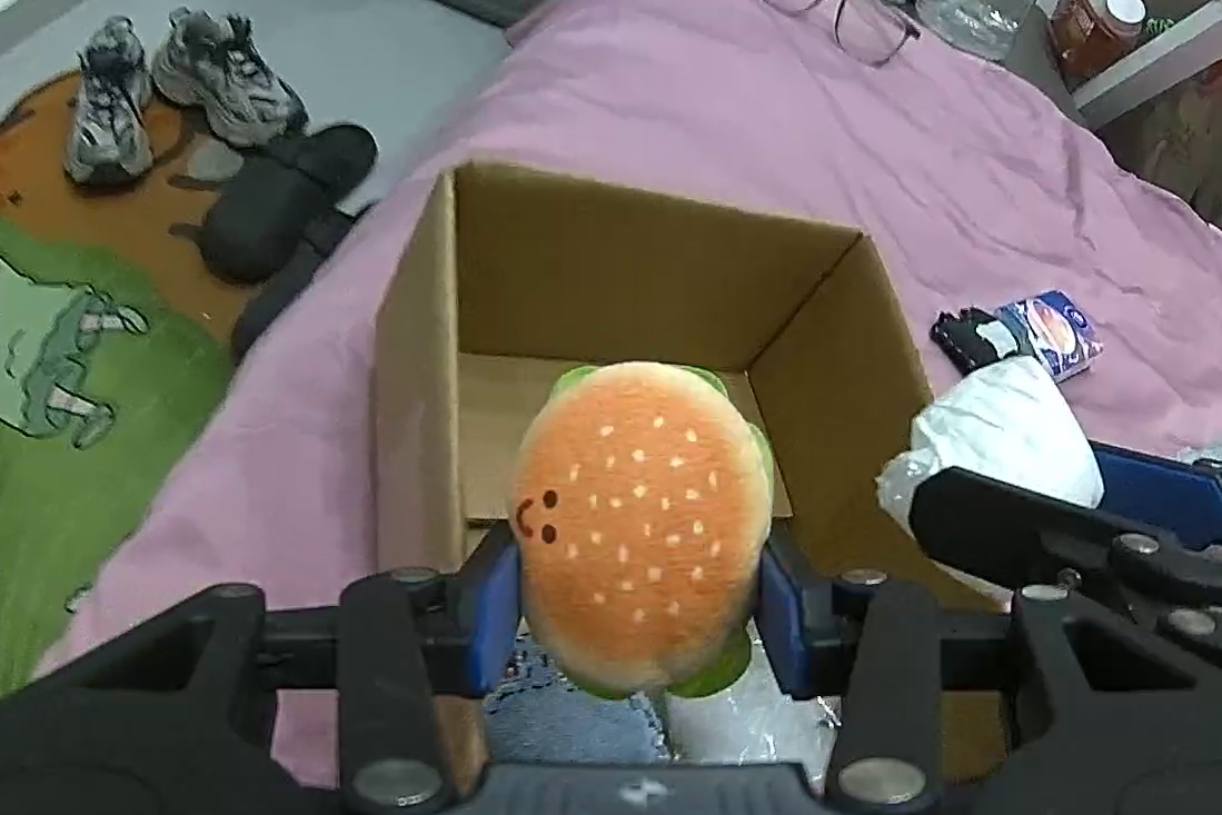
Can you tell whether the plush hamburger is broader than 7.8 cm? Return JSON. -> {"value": false}
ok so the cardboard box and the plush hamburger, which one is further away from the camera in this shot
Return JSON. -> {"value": "cardboard box"}
